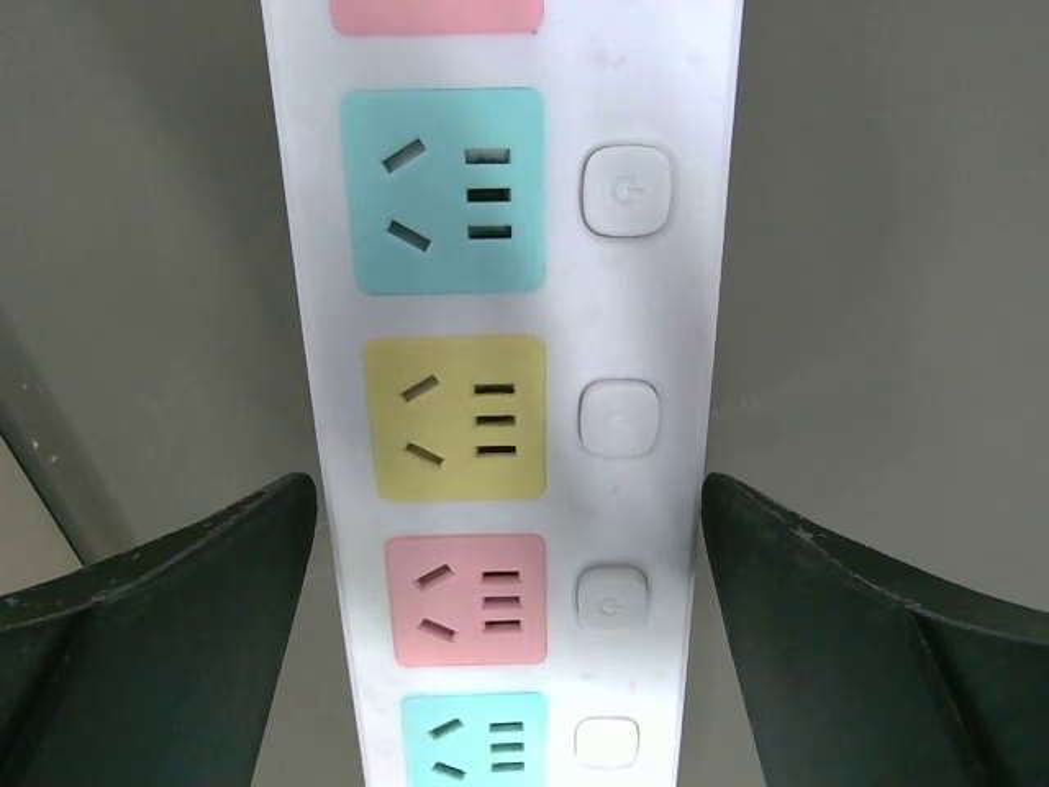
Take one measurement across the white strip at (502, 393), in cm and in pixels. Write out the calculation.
Real size ~ 7.3 cm
Endpoints: (312, 393), (710, 393)
Size in pixels = 710 - 312 = 398 px
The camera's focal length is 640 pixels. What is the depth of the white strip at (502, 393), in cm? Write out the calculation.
Depth = focal length * real size / size in pixels = 640 * 7.3 / 398 = 11.7 cm
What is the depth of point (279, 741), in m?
0.19
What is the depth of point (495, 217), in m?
0.11
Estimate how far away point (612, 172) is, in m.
0.10
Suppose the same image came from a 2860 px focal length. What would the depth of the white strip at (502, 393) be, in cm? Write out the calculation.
Depth = focal length * real size / size in pixels = 2860 * 7.3 / 398 = 52.5 cm
